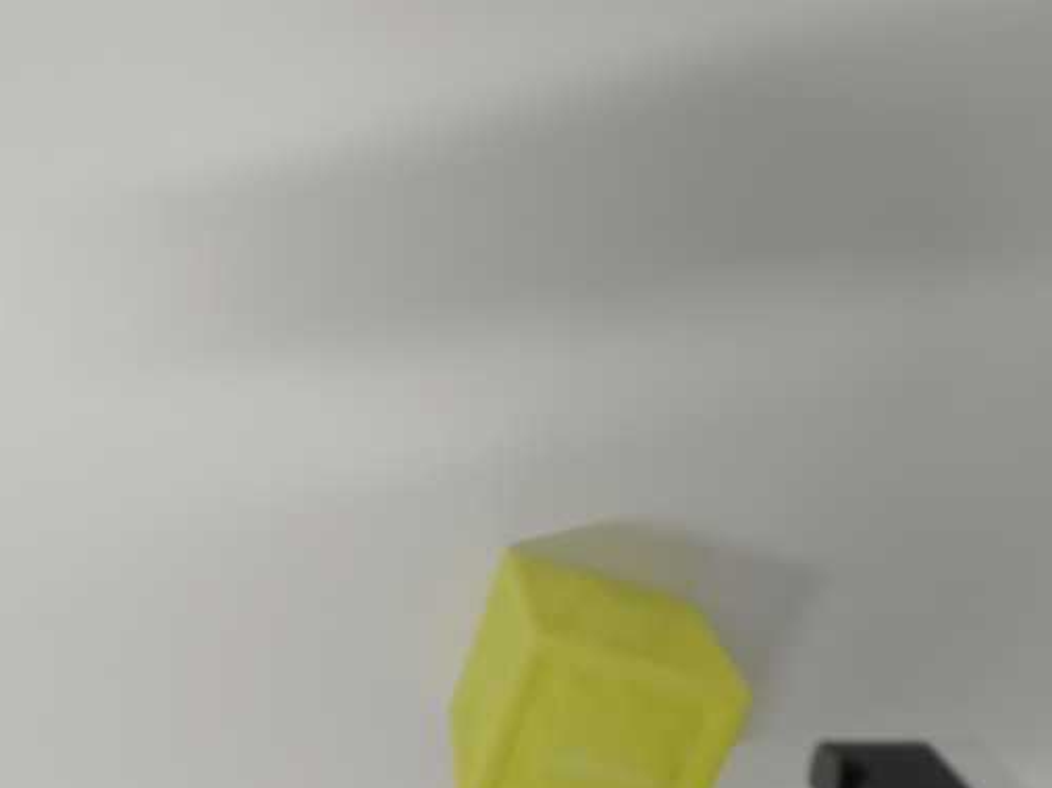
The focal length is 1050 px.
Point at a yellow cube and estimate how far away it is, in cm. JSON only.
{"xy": [601, 697], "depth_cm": 24.5}
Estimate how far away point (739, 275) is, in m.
0.267
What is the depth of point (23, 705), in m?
0.304
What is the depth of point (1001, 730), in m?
0.306
